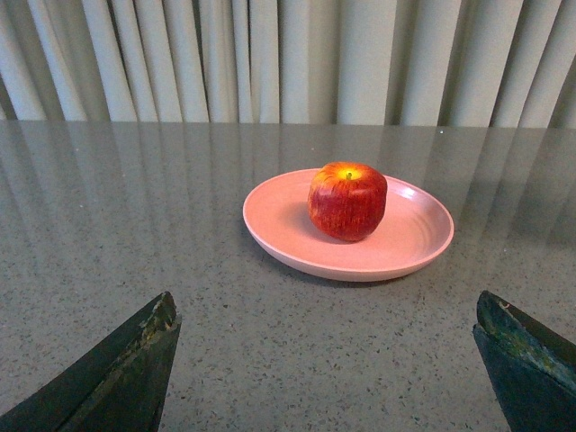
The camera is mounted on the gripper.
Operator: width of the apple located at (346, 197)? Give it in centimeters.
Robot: Something like 6.7 cm.
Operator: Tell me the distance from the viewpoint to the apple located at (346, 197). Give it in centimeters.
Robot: 29.7 cm from the camera.
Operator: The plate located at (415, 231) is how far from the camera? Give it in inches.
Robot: Estimated at 13.7 in.
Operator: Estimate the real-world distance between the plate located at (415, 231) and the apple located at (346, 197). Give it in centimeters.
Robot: About 9.6 cm, straight-line.
